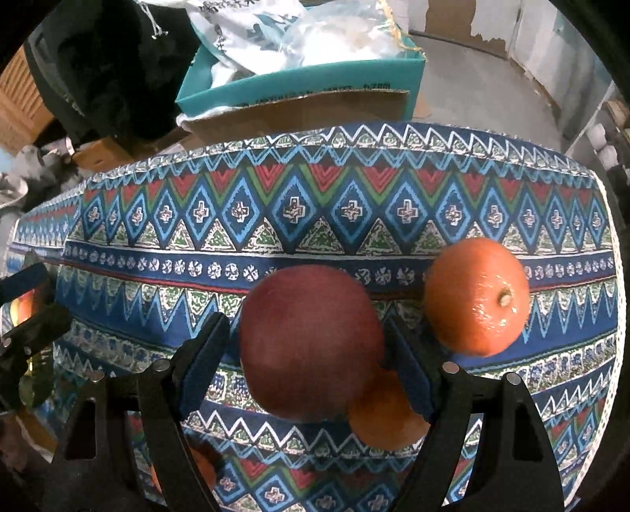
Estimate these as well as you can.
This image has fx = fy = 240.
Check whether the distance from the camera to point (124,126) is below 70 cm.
Yes

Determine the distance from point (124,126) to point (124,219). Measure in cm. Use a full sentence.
distance from point (124,126) to point (124,219) is roughly 44.5 cm

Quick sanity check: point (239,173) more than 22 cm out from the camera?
No

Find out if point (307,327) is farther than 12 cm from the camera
No

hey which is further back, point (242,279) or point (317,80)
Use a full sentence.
Comparing point (317,80) and point (242,279), the more distant object is point (317,80).

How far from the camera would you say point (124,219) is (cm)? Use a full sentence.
Point (124,219) lies at roughly 17.8 cm from the camera.

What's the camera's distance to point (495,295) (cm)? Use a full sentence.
The range from the camera to point (495,295) is 8.4 cm.

